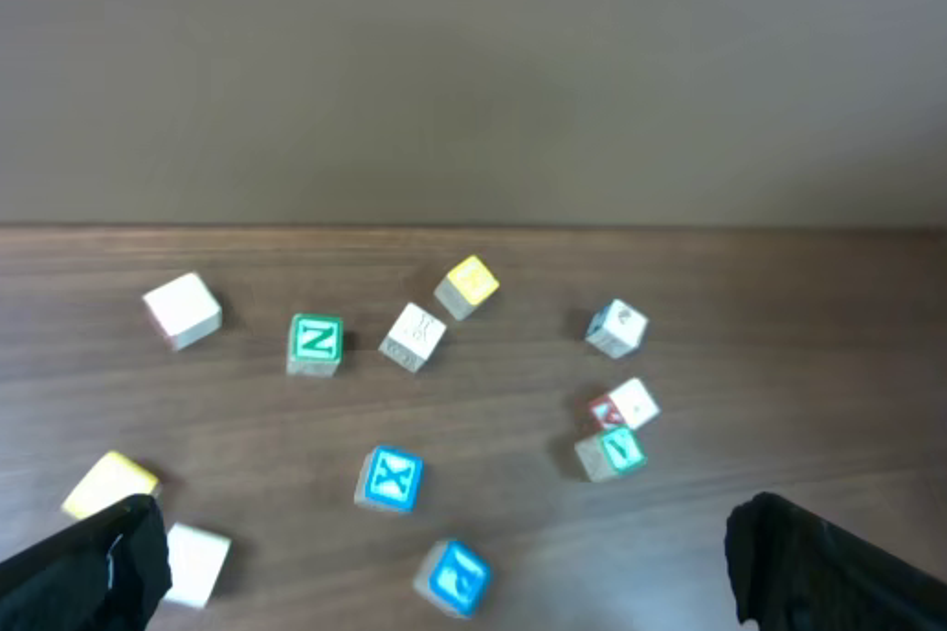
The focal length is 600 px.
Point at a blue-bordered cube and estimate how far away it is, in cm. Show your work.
Position in the image: (393, 468)
Endpoints: (382, 508), (396, 450)
Apparent span = sqrt((396 - 382)^2 + (508 - 450)^2) = 60 px
Actual span ≈ 3.4 cm
Depth = focal length * actual span / apparent span = 600 * 3.4 / 60 = 34.0 cm
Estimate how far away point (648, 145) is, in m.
0.42
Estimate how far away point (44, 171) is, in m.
0.32
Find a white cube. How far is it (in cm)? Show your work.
Position in the image: (182, 303)
Endpoints: (170, 281), (198, 337)
Apparent span = sqrt((198 - 170)^2 + (337 - 281)^2) = 63 px
Actual span ≈ 3.6 cm
Depth = focal length * actual span / apparent span = 600 * 3.6 / 63 = 34.3 cm
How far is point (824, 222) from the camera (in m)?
0.63
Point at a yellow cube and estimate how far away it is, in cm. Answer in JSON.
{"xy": [116, 479], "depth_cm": 30.1}
